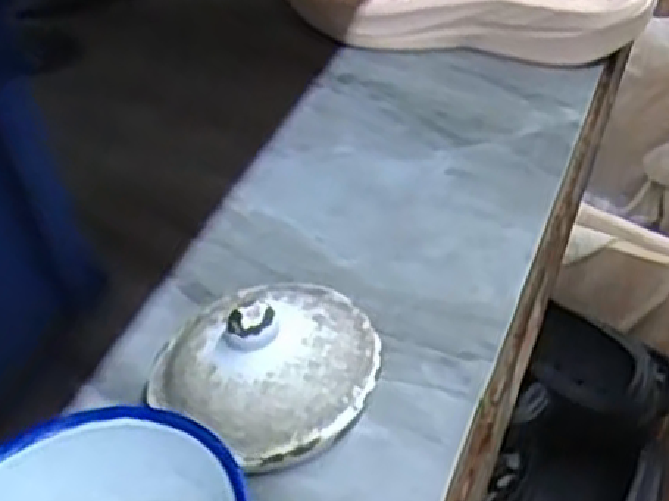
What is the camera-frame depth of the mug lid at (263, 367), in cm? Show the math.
Opposite edges: (349, 298), (237, 462)
True span across the line of sight ≈ 8.9 cm
Span in pixels = √((349 − 237)² + (462 − 298)²) = 199 px
Focal length ≈ 1010 px
Distance = focal length × true span / span in pixels = 1010 × 8.9 / 199 = 45.2 cm
